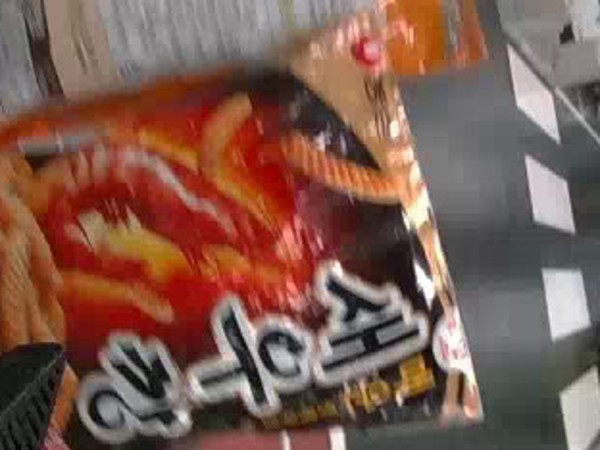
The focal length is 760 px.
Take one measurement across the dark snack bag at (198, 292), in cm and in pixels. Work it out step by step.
Physical span ≈ 14.4 cm
Endpoints: (139, 90), (238, 428)
Apparent span = √((238 - 139)² + (428 - 90)²) = 352 px
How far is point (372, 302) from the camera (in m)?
0.283
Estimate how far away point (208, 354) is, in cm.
27.5
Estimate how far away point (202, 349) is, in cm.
27.5
